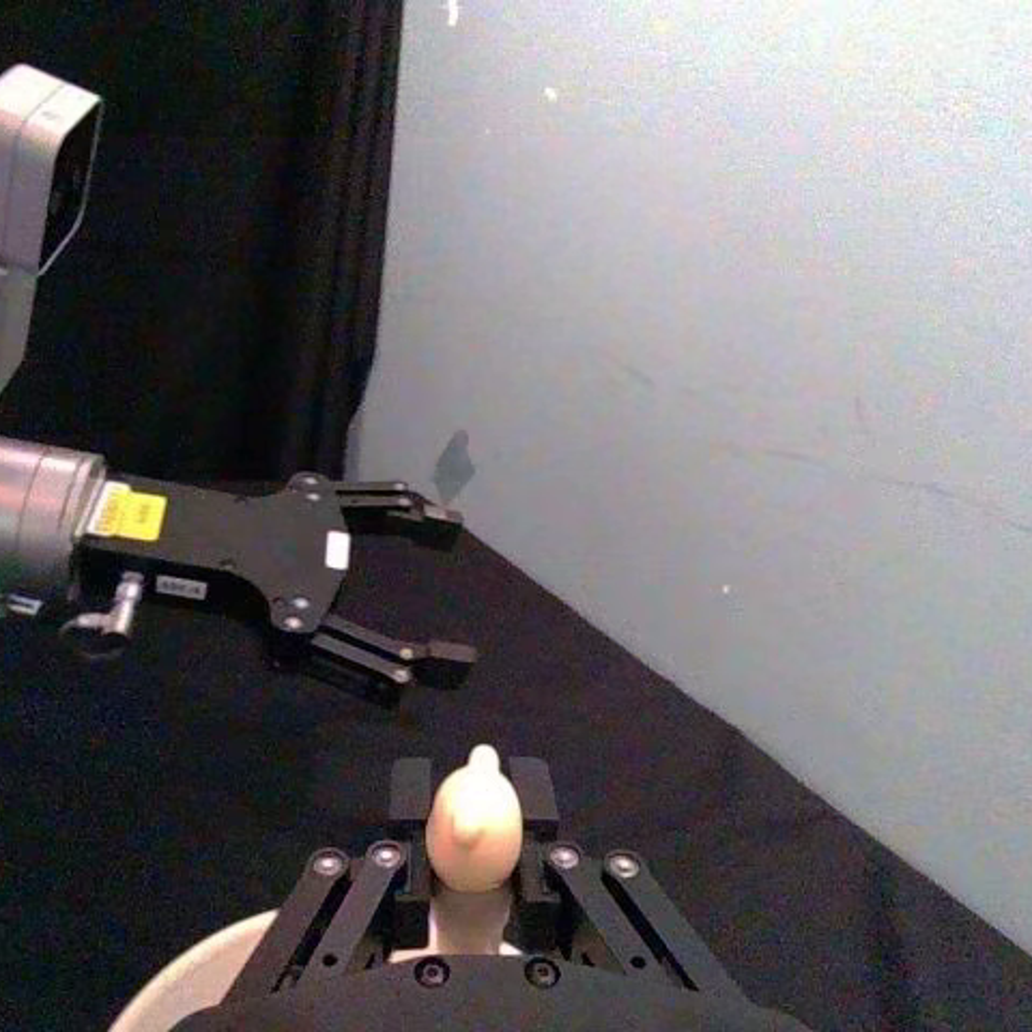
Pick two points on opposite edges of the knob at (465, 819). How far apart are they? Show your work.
Actual size ≈ 1.5 cm
Endpoints: (428, 819), (521, 819)
Size in the image = 521 − 428 = 93 px
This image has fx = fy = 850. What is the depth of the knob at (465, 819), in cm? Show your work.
Depth = focal length × actual size / size in the image = 850 × 1.5 / 93 = 13.7 cm
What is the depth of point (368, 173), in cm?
88.2
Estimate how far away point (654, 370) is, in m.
0.572
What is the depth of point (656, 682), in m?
0.551
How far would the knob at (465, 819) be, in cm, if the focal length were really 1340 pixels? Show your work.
Depth = focal length × actual size / size in the image = 1340 × 1.5 / 93 = 21.6 cm
